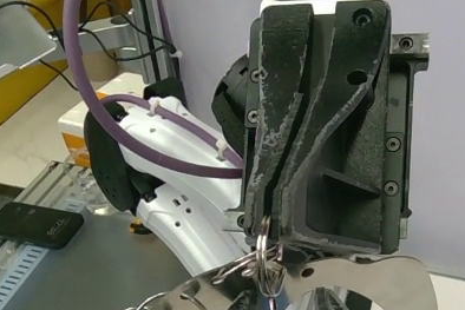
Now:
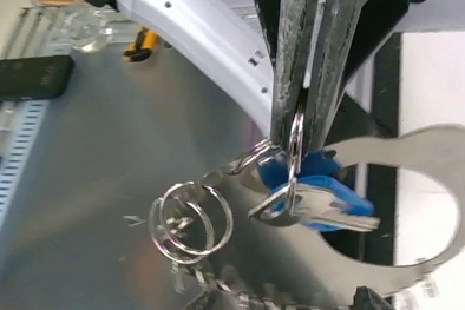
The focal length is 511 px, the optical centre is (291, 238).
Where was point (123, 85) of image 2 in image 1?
[121, 250]
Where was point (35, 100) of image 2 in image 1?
[37, 247]
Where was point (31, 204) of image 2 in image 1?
out of view
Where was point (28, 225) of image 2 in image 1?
out of view
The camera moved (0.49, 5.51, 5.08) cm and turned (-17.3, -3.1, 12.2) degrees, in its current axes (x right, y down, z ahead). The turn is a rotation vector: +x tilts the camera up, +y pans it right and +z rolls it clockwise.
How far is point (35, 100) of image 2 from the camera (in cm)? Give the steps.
Same point in image 1: (37, 247)
Lens distortion: small
Corrected for the turn = (37, 247) rotated by (17.3, 3.1, -12.2) degrees = (56, 144)
Disparity in y = 144 - 100 = 44 px
Pixels from centre = 144 - 238 = -94 px
Depth = (focal length * move down - pixels from centre * move ahead) / disparity = (511 * 5.51 - (-94) * 5.08) / 44 = (2815.61 - (-477.52)) / 44 = 3293.13 / 44 = 74.8 cm
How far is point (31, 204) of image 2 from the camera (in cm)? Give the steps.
Same point in image 1: out of view, so can't triangulate
Depth ≈ 66.2 cm
